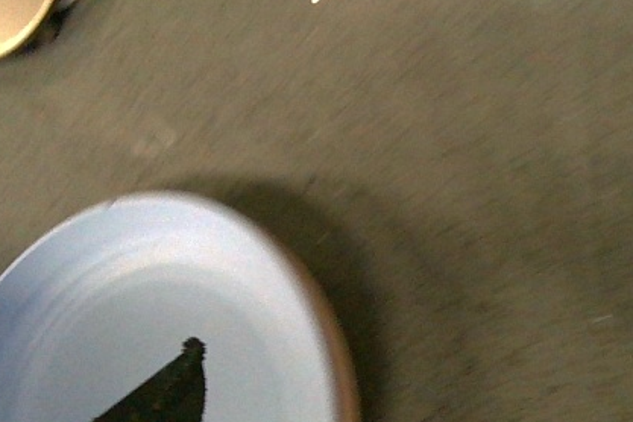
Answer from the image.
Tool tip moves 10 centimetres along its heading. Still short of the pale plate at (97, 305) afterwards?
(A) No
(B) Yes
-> (B)
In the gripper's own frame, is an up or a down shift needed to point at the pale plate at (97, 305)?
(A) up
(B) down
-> (B)
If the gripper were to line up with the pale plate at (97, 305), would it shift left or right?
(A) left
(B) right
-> (A)
